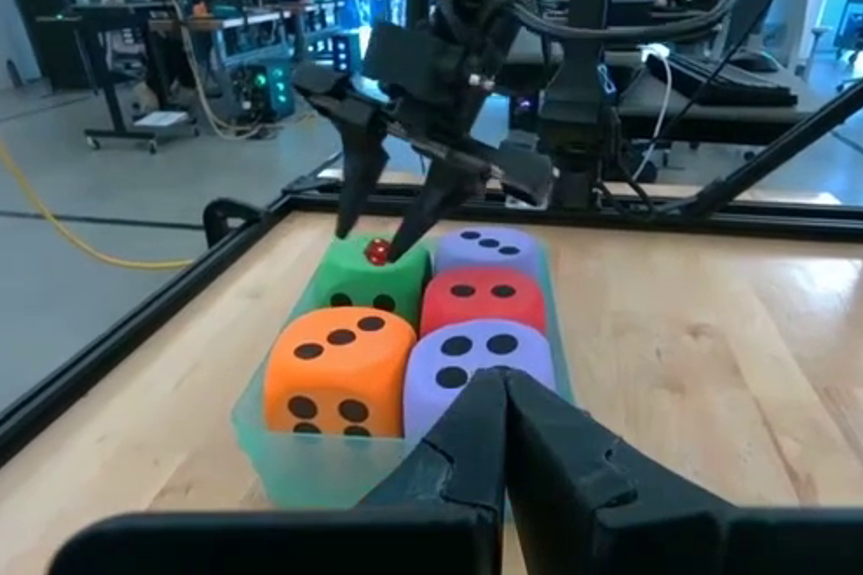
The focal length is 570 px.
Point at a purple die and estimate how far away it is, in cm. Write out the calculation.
Position in the image: (480, 344)
Edges: (406, 391), (547, 341)
Apparent span = sqrt((547 - 406)**2 + (391 - 341)**2) = 150 px
Actual span ~ 8.3 cm
Depth = focal length * actual span / apparent span = 570 * 8.3 / 150 = 31.5 cm
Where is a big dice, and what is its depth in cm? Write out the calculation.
Position in the image: (471, 293)
Edges: (424, 301), (542, 299)
Apparent span = sqrt((542 - 424)**2 + (301 - 299)**2) = 118 px
Actual span ~ 7.8 cm
Depth = focal length * actual span / apparent span = 570 * 7.8 / 118 = 37.7 cm
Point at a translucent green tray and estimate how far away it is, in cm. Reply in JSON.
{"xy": [321, 469], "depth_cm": 29.8}
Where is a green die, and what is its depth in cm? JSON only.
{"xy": [356, 283], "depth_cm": 41.5}
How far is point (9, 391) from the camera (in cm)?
176.3
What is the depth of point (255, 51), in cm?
483.3
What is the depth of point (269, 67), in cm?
473.2
